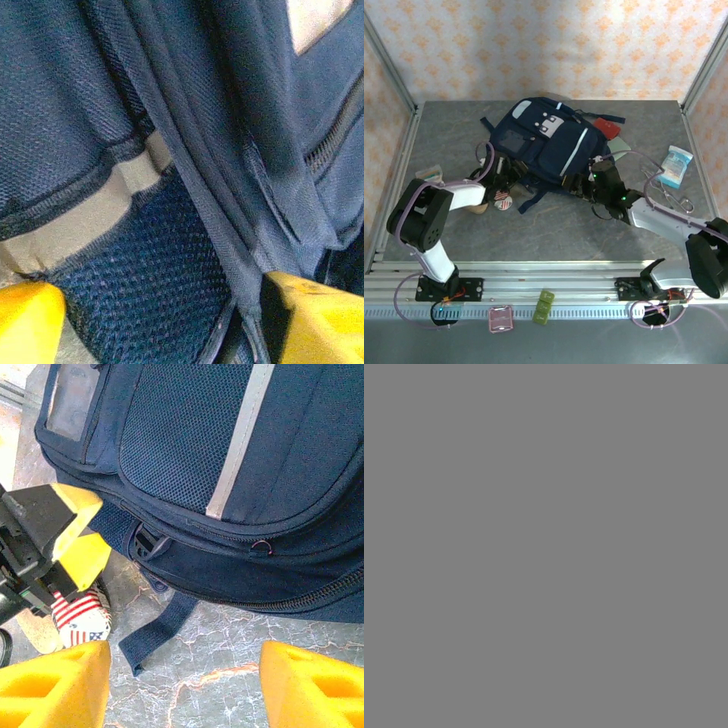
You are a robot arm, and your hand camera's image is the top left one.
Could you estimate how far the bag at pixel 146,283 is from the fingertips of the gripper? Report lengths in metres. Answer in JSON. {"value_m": 0.006}
